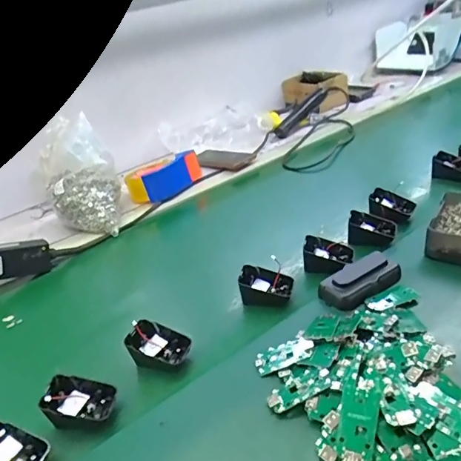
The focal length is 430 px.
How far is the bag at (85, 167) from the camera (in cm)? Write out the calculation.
Opposite edges: (81, 111), (113, 236)
Physical size ≈ 23.8 cm
Size in the image = sqrt((113 - 81)^2 + (236 - 111)^2) = 129 px
Depth = focal length * physical size / size in the image = 430 * 23.8 / 129 = 79.3 cm
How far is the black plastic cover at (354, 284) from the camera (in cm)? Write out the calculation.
Opposite edges: (326, 304), (395, 262)
Physical size ≈ 10.2 cm
Size in the image = sqrt((395 - 326)^2 + (304 - 262)^2) = 81 px
Depth = focal length * physical size / size in the image = 430 * 10.2 / 81 = 54.1 cm
